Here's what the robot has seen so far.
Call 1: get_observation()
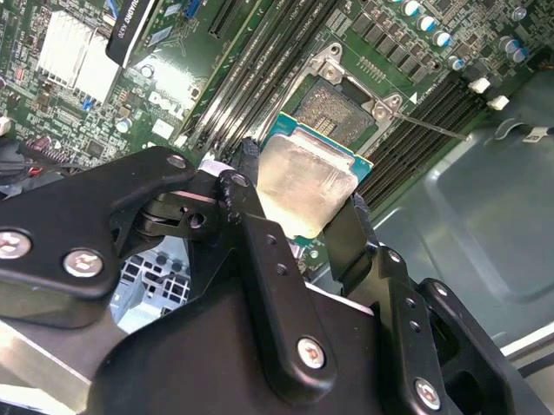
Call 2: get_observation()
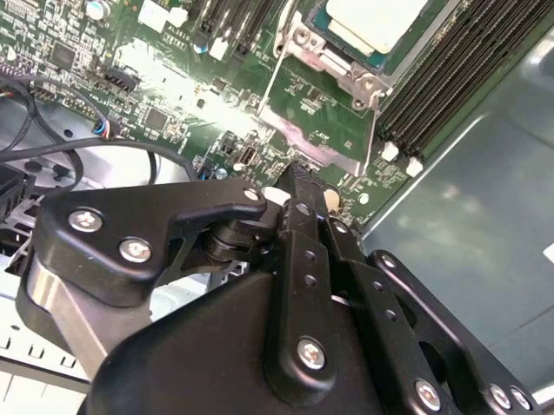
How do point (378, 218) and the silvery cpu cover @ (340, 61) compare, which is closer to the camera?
silvery cpu cover @ (340, 61)
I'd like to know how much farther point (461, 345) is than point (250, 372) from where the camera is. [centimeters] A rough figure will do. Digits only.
3
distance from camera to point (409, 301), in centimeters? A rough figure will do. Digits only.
11
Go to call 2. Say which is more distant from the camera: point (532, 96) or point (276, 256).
point (532, 96)
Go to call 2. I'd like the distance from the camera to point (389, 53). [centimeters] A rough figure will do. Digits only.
19
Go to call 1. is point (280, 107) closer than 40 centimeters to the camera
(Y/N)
Y
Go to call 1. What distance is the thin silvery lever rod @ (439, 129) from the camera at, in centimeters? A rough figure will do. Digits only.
25
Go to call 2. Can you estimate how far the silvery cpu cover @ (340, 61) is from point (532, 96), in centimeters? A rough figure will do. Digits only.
10
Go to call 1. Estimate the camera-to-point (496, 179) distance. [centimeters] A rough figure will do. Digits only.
22
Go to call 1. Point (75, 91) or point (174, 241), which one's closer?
point (75, 91)
